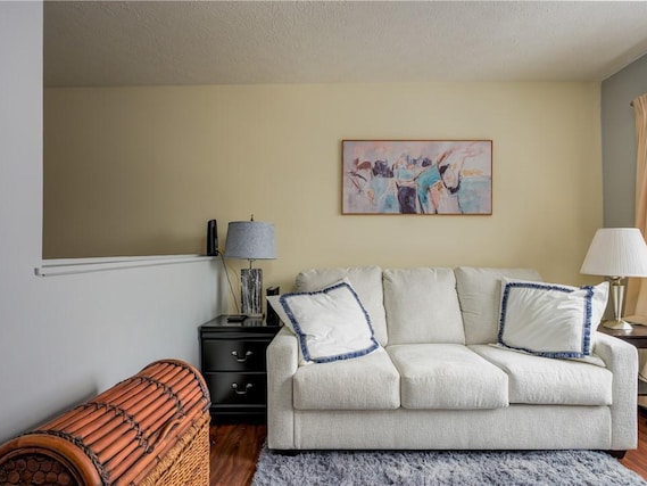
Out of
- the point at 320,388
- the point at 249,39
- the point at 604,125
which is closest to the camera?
the point at 320,388

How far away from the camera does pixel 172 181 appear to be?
140 inches

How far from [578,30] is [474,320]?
1948 millimetres

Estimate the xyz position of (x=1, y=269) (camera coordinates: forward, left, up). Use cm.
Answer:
(130, 94, -8)

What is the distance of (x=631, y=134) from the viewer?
307 cm

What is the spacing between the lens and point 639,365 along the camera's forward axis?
9.26 feet

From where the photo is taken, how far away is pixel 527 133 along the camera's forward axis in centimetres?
340

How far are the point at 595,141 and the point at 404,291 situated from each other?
2.00 meters

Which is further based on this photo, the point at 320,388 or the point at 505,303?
the point at 505,303

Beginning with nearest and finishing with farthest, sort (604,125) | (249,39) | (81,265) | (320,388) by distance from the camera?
(81,265)
(320,388)
(249,39)
(604,125)

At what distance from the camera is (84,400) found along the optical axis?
1.69 m

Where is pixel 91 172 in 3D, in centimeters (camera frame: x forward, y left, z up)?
(359, 189, 57)

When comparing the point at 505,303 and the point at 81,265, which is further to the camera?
the point at 505,303

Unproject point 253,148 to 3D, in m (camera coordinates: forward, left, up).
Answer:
(3.51, 0.57, 0.76)

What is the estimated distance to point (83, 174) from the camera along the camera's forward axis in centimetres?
360

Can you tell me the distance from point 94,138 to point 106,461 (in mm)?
3107

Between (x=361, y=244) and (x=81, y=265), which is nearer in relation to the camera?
(x=81, y=265)

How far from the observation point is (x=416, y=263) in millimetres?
3440

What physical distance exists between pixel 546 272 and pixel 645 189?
906 millimetres

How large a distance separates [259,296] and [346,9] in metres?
1.99

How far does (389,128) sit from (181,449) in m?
2.72

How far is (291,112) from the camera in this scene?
349 centimetres

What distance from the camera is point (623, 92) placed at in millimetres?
3134
